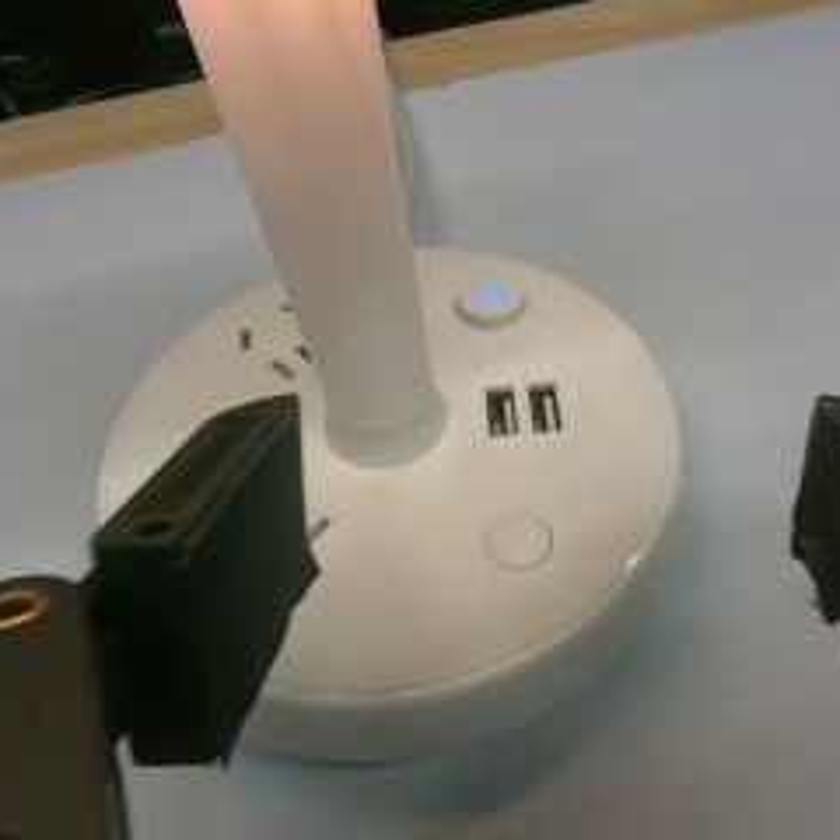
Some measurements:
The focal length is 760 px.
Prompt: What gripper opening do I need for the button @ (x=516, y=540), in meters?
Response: roughly 0.012 meters

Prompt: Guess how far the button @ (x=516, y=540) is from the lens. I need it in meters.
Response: roughly 0.134 meters

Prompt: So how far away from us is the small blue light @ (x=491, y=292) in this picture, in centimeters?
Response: roughly 17.3 centimeters

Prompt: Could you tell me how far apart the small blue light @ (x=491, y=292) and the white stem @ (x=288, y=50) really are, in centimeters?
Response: roughly 9.0 centimeters

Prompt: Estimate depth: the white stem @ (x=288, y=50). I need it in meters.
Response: roughly 0.088 meters

